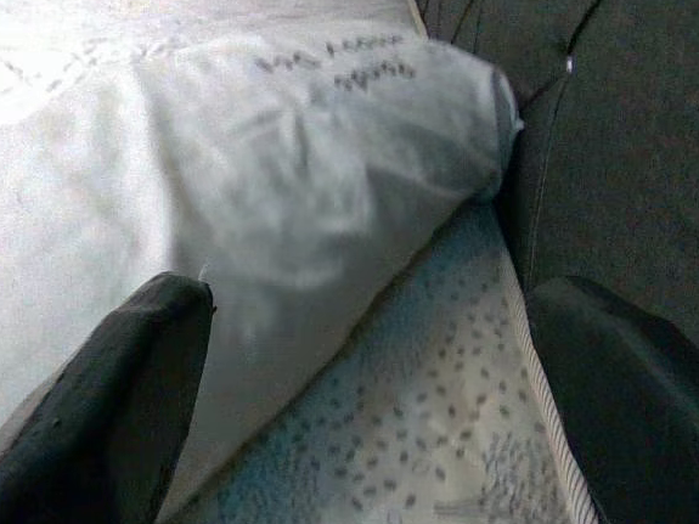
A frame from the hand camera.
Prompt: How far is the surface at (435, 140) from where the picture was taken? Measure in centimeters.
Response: Close to 38.1 cm.

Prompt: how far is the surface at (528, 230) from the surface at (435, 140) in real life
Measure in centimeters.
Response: My estimate is 11.4 cm.

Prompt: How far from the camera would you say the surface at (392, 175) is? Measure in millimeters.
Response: Maybe 337 mm.

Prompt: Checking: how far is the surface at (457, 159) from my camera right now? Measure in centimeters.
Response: It's roughly 39.9 cm from the lens.

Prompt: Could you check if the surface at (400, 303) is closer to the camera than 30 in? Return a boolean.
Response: true

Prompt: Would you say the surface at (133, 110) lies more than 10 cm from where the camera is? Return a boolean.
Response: true

